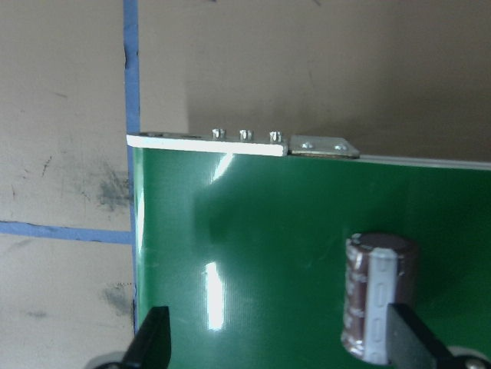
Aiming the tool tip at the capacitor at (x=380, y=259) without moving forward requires 5 centimeters right and 3 centimeters up.
